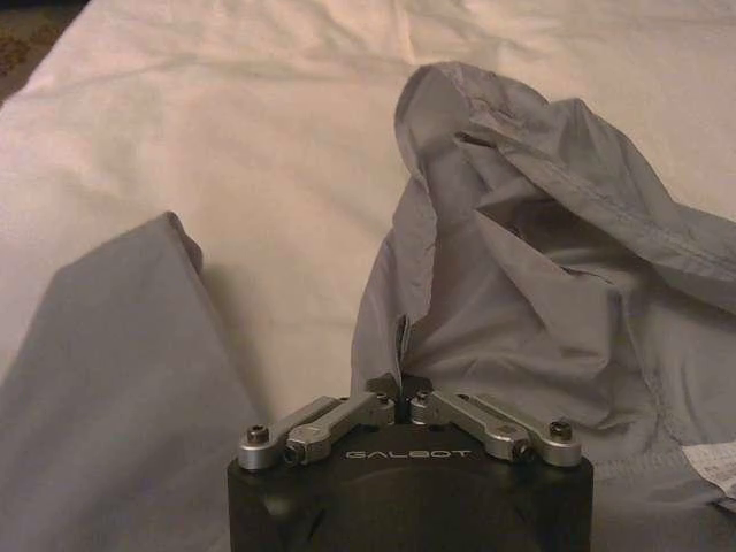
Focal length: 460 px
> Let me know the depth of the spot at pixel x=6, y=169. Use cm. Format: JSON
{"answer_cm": 36.4}
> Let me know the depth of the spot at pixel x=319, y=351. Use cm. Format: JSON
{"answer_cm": 25.0}
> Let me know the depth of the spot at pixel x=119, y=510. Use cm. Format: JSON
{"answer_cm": 17.9}
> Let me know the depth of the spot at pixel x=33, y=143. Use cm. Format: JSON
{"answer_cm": 38.2}
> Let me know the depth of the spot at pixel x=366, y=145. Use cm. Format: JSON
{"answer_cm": 34.2}
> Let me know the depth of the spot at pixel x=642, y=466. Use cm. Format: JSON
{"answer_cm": 19.1}
